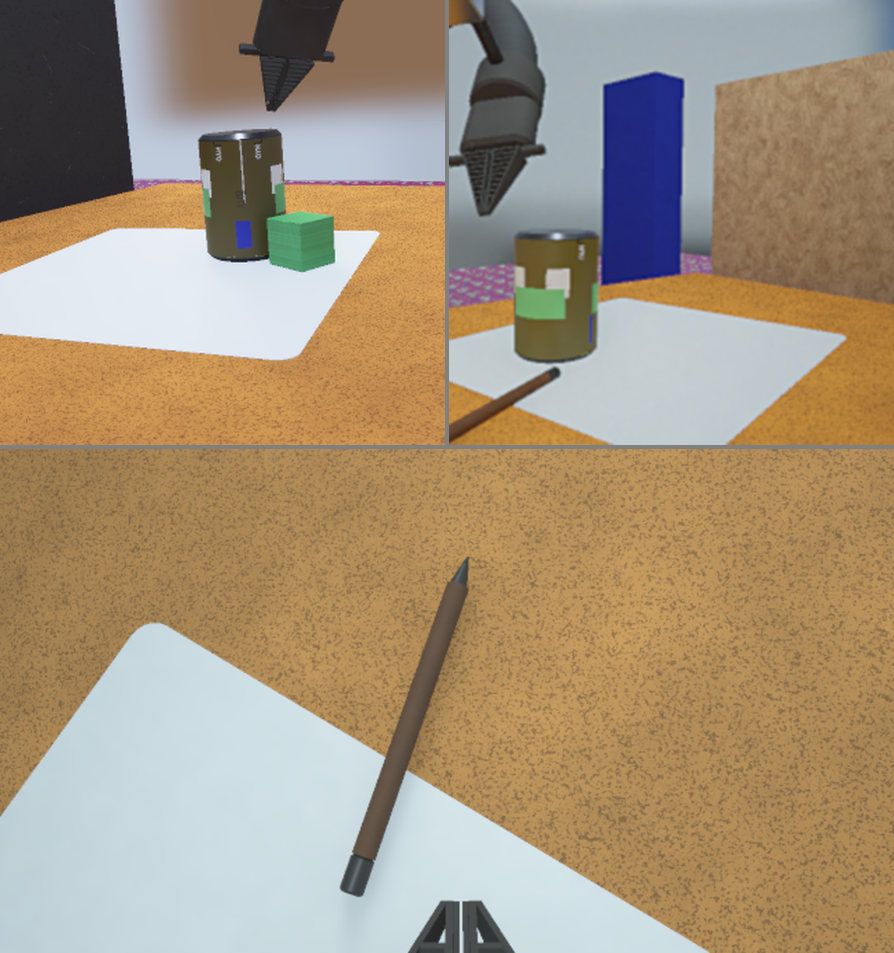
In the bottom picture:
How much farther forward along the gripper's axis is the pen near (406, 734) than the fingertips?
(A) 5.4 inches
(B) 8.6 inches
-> A
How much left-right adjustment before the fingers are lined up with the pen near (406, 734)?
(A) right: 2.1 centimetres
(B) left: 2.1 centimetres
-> B
